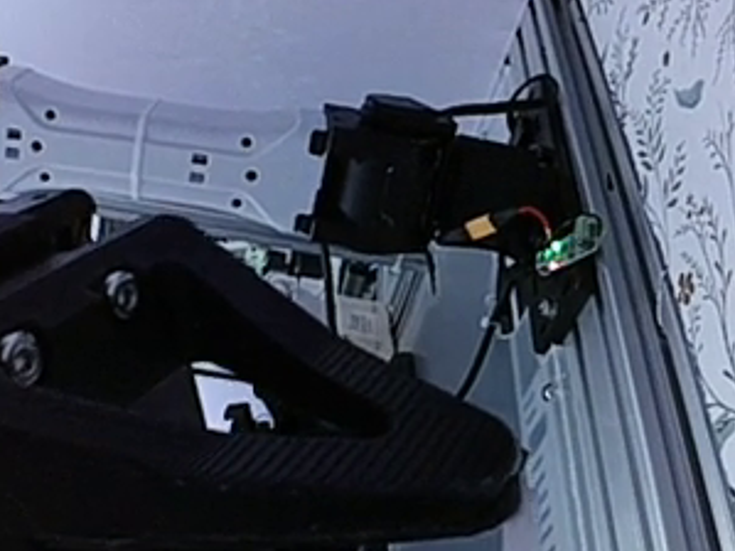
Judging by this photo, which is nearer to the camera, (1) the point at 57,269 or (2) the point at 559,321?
(1) the point at 57,269

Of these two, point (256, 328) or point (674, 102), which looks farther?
point (674, 102)

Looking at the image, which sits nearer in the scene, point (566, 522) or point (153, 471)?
point (153, 471)

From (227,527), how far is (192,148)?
0.367 m

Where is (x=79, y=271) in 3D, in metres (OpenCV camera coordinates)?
(-0.042, -0.001, 0.119)

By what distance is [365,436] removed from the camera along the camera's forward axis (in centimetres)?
10.3

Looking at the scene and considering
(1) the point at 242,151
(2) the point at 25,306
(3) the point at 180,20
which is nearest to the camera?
(2) the point at 25,306

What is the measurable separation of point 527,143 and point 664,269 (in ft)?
0.669

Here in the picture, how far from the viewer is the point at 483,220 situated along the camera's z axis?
1.454 ft

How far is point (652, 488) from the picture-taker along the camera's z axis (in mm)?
328

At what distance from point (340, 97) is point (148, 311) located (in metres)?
0.625

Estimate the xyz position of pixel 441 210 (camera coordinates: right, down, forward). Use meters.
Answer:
(0.042, -0.037, 0.478)

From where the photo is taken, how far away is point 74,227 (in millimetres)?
141

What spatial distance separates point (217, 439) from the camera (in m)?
0.093

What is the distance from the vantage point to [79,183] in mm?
432

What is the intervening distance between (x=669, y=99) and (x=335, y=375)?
31.7cm

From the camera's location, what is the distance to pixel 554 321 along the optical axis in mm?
452

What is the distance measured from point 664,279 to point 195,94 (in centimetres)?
49.5

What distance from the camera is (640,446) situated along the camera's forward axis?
1.135ft

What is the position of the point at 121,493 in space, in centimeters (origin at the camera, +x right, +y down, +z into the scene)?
(-2.8, 2.4, 9.0)

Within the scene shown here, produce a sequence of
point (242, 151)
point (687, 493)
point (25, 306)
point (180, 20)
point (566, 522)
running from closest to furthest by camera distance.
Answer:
point (25, 306), point (687, 493), point (566, 522), point (242, 151), point (180, 20)

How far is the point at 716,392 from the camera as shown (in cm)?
29.3

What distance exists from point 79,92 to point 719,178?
0.318 m
